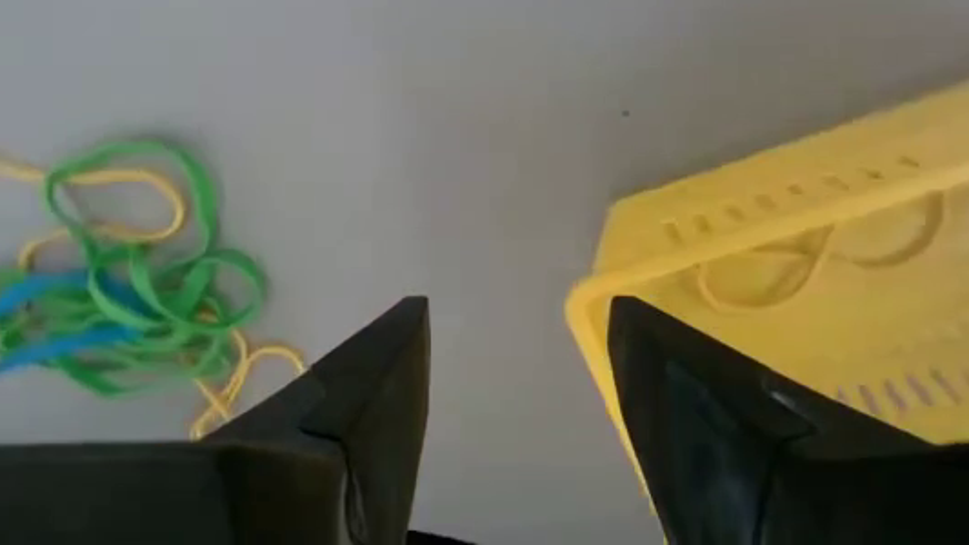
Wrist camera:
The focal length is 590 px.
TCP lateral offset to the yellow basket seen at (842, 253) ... Right 99 mm
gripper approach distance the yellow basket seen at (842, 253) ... 60 mm
